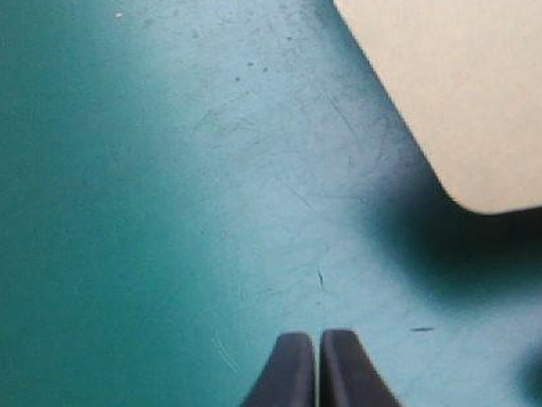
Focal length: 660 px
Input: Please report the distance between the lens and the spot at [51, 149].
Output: Around 37.5 centimeters.
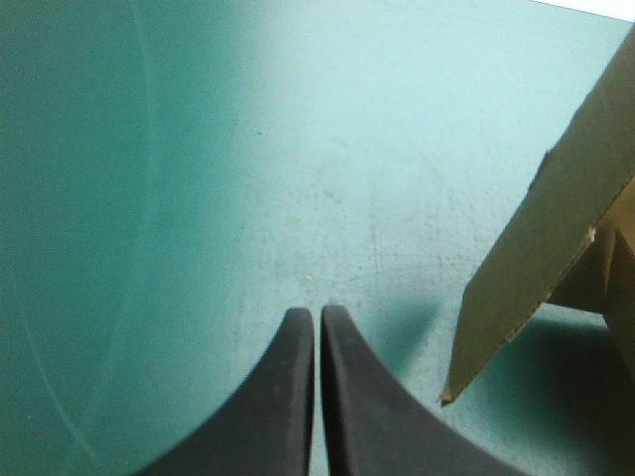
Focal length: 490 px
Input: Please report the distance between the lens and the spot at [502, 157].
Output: Around 41.2 centimeters.
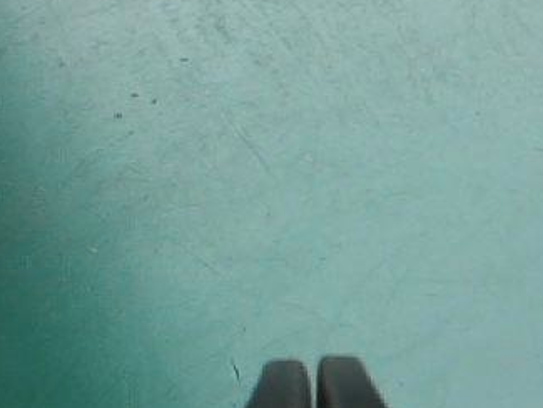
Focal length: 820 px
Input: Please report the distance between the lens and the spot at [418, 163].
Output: Around 33.6 centimeters.
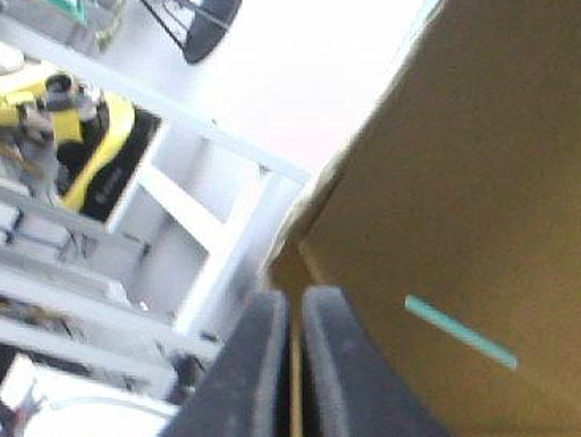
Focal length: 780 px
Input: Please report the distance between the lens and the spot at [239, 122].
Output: Around 300.6 centimeters.
